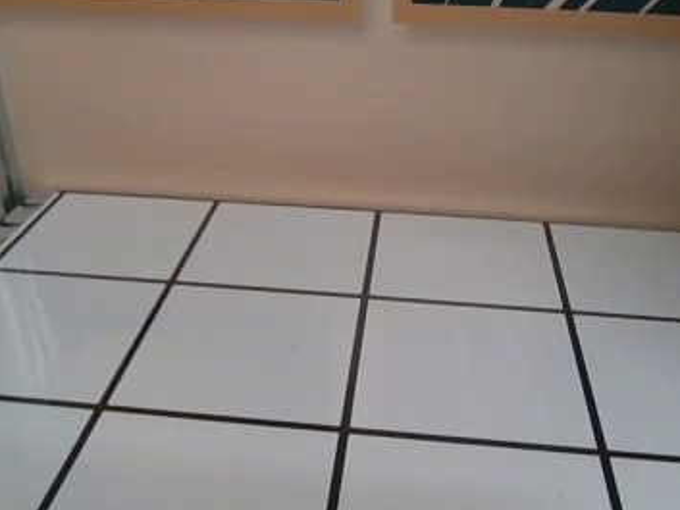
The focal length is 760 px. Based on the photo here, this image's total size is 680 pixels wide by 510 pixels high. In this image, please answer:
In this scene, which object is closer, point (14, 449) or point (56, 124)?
point (14, 449)

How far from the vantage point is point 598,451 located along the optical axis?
28.6 centimetres

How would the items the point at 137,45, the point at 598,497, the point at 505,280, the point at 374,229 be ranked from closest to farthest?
the point at 598,497 < the point at 505,280 < the point at 374,229 < the point at 137,45

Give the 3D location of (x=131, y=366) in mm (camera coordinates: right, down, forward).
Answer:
(-91, 49, 328)

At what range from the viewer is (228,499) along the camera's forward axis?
0.261 m

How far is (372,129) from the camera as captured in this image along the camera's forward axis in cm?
49.0

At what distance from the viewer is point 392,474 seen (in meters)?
0.274

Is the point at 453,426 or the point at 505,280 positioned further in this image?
the point at 505,280

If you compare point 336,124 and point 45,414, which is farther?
point 336,124

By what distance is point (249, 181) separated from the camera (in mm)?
515

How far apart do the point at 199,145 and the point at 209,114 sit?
0.074 ft

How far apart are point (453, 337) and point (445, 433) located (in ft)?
0.221

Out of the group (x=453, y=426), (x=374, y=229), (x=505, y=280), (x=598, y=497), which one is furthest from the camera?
(x=374, y=229)

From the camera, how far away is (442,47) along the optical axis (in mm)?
462

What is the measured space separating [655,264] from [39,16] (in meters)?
0.391

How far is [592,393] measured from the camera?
31.7cm

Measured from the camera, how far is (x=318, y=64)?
1.559 ft

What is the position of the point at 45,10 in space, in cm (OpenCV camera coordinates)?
(-18.0, -14.8, 47.7)

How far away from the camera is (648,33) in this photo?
0.446 metres

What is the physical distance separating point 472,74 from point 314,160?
112mm

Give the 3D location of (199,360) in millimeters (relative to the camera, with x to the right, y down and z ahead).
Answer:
(-62, 47, 332)

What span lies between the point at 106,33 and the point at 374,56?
0.165 metres

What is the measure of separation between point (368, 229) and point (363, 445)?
18.3cm
